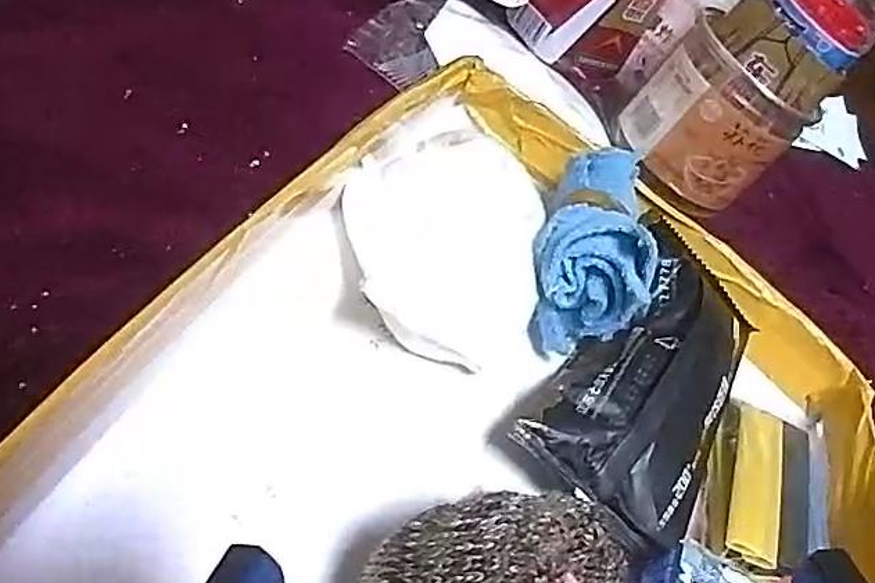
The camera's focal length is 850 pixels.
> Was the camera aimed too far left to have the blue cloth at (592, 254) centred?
Yes
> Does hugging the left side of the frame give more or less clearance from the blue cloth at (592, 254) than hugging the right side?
More
